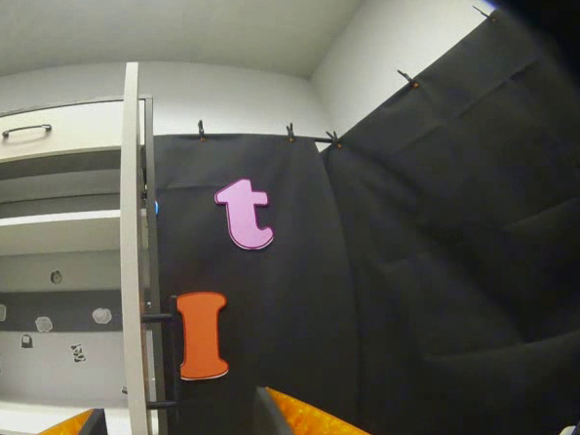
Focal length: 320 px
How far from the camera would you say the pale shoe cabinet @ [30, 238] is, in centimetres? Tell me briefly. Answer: Depth: 31.1 centimetres.
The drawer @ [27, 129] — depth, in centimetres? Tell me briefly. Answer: Around 30.4 centimetres.
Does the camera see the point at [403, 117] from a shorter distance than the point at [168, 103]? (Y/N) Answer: Y.
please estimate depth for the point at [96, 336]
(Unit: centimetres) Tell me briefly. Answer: I'd estimate 39.4 centimetres.
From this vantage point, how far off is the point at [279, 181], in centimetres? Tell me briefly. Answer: 72.2 centimetres from the camera.
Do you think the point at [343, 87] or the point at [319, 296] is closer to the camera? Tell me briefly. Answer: The point at [319, 296] is in front.
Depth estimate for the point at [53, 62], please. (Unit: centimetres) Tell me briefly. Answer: Roughly 121.0 centimetres.
